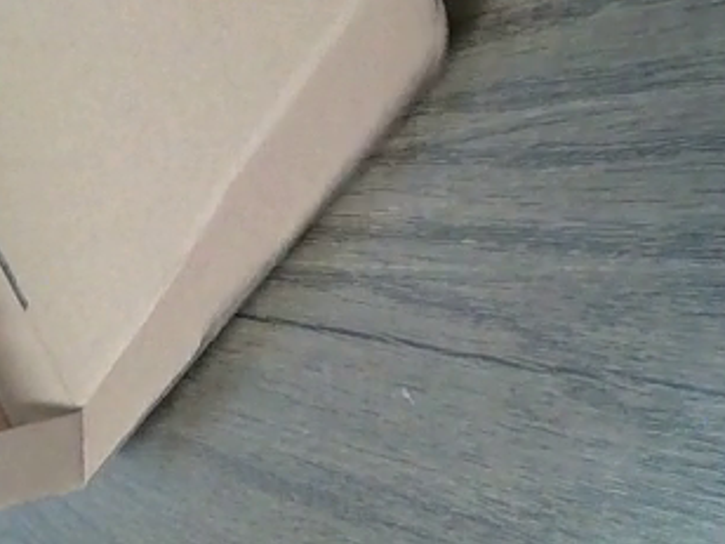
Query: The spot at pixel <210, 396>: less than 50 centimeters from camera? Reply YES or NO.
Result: YES
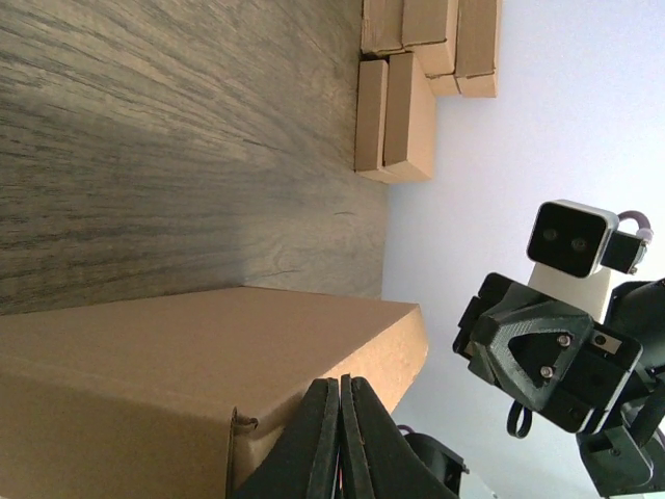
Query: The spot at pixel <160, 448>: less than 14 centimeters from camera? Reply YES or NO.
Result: YES
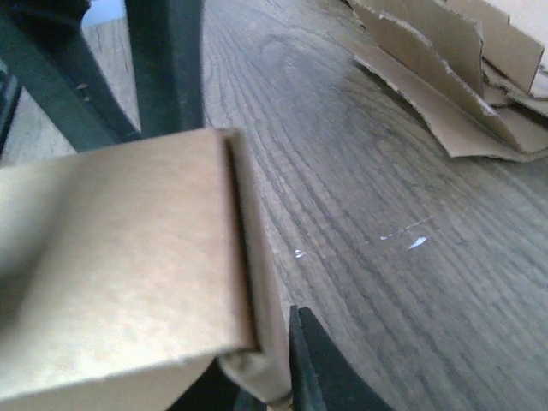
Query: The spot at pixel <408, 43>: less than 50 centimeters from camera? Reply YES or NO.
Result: YES
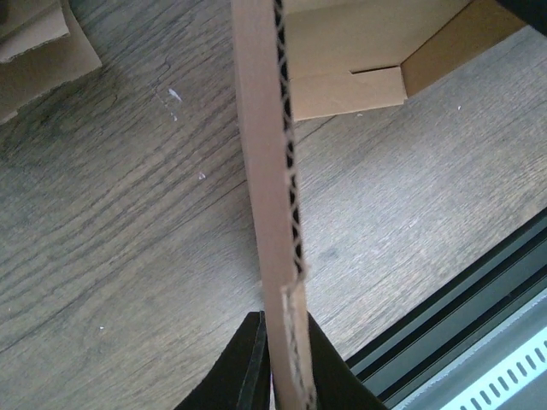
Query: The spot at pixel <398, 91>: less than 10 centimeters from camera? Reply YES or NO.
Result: NO
